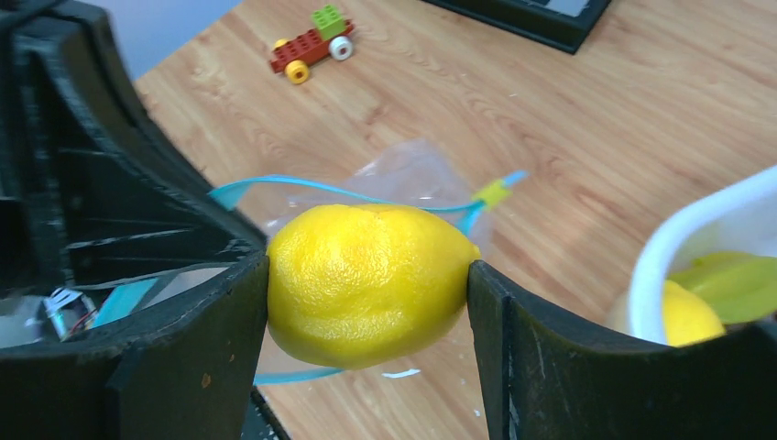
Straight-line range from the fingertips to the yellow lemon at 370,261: 23 mm.
